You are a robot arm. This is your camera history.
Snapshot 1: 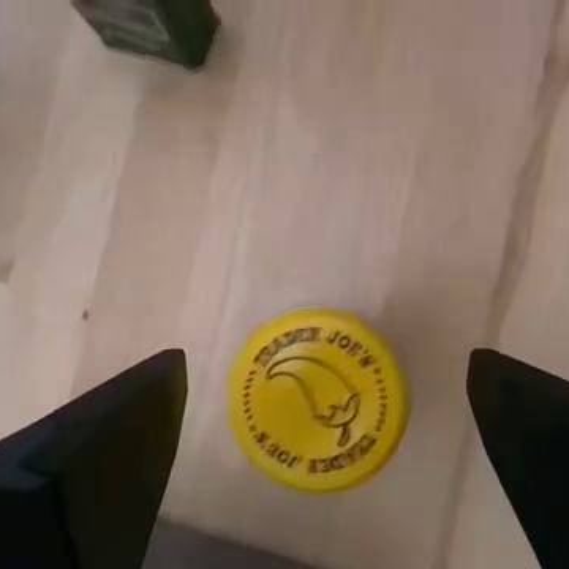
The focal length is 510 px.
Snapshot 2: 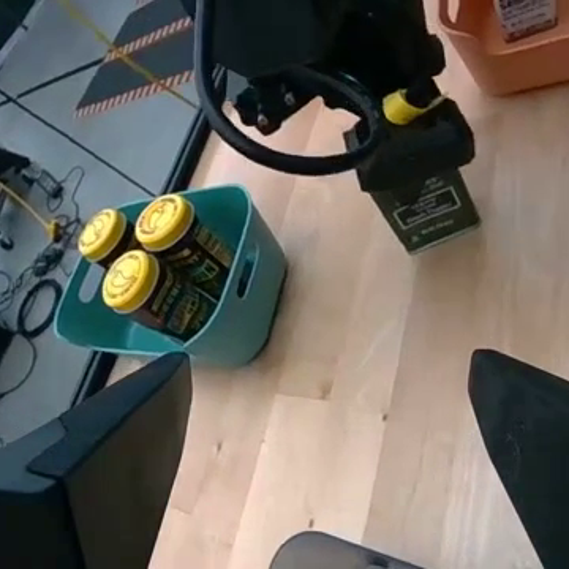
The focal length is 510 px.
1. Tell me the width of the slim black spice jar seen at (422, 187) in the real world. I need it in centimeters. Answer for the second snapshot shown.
5.9 centimetres.
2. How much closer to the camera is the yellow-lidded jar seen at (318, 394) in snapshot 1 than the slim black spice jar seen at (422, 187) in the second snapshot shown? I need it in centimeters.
20.2 centimetres.
